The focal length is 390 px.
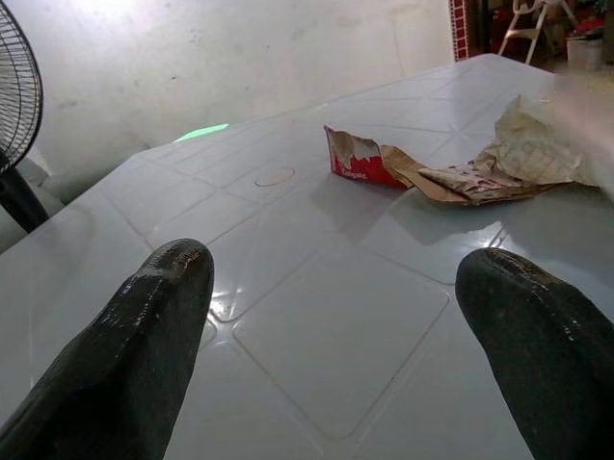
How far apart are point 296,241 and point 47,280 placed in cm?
27.1

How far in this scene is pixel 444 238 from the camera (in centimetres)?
26.7

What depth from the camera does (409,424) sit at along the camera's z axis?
0.519ft

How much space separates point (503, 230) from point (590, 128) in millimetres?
83

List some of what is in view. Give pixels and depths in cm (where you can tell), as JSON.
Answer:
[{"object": "fan", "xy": [13, 106]}, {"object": "carton", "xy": [360, 163], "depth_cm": 37.1}]

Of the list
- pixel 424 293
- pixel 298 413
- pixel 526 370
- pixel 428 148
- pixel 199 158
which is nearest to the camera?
pixel 526 370

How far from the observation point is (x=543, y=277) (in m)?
0.080

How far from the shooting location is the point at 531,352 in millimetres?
75

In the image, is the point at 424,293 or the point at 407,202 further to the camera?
the point at 407,202

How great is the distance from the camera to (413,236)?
280 millimetres

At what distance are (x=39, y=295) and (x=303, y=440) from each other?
0.327 m

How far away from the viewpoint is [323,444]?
0.161m

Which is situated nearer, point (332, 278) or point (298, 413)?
point (298, 413)

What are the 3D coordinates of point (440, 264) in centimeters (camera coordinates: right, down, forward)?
(8.3, 2.1, 24.3)

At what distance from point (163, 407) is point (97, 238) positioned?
458 millimetres

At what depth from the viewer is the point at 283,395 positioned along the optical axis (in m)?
0.189

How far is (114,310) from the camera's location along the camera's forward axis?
0.224 ft

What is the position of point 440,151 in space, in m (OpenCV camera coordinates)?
(0.138, -0.082, 0.406)
